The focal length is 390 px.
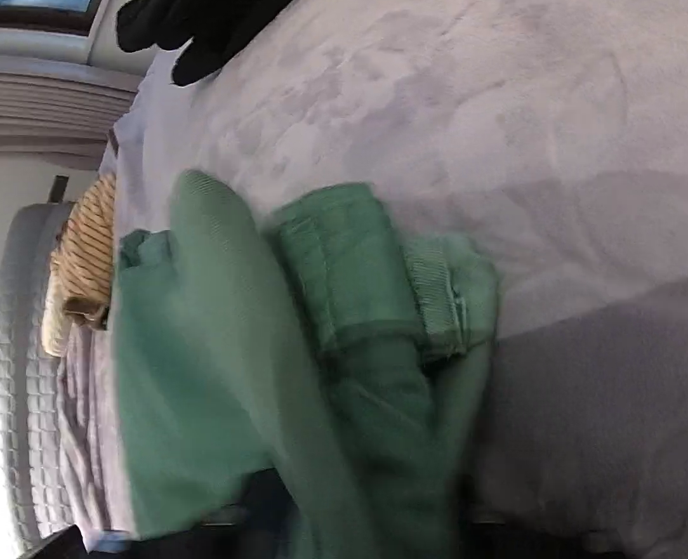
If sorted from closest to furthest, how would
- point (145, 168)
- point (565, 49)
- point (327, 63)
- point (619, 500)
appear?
1. point (619, 500)
2. point (565, 49)
3. point (327, 63)
4. point (145, 168)

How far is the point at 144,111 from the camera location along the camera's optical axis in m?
0.792

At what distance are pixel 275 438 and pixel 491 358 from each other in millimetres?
58

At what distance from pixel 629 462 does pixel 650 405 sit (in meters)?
0.014

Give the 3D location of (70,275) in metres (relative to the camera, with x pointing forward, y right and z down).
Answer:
(0.790, -0.669, -0.038)

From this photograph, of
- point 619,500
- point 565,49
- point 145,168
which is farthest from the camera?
point 145,168

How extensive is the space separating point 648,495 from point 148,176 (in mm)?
654

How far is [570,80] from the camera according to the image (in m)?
0.082

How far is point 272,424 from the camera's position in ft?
0.268

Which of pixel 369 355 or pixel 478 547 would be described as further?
pixel 369 355

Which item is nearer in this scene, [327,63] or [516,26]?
[516,26]

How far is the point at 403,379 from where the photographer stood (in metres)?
0.090

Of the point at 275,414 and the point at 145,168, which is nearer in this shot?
the point at 275,414

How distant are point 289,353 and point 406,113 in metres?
0.095

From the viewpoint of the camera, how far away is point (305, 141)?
0.603ft

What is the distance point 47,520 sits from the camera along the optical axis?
3.087 ft

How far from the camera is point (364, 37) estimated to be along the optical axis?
0.515 feet

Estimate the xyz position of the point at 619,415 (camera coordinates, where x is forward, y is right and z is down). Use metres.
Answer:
(0.066, 0.061, 0.028)

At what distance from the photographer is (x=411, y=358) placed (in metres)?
0.092

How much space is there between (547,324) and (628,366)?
2.3 centimetres

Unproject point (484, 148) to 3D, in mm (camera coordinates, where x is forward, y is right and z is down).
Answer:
(105, 40, -39)

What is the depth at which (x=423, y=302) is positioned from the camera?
100 millimetres

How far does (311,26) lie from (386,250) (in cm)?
17.5
